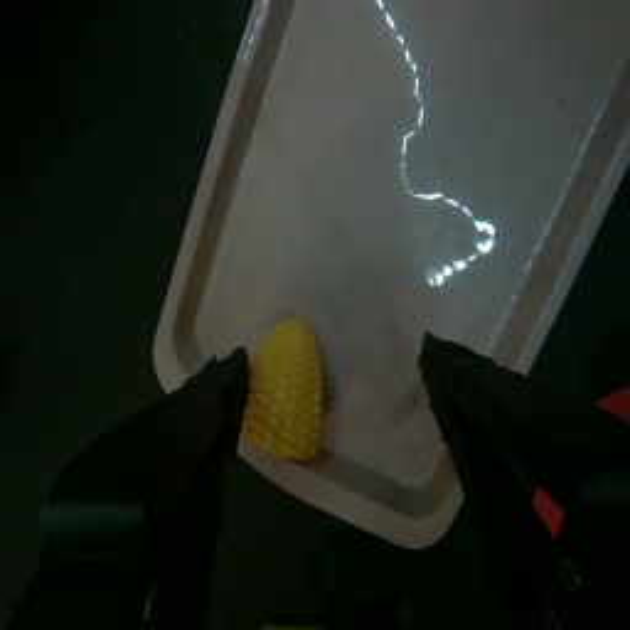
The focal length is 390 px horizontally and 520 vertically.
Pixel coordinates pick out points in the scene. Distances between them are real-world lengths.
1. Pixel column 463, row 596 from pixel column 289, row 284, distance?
6in.
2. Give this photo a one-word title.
Corn
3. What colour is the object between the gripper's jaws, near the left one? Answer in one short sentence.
It is yellow.
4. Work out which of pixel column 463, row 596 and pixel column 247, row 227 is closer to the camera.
Pixel column 247, row 227.
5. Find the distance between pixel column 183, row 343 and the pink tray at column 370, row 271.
3in.
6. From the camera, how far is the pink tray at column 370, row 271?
7in.
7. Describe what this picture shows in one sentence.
A dark gripper reaches over a pale tray holding a toy-like ear of corn, with a bright wavy reflection of lights on the tray's shiny surface.
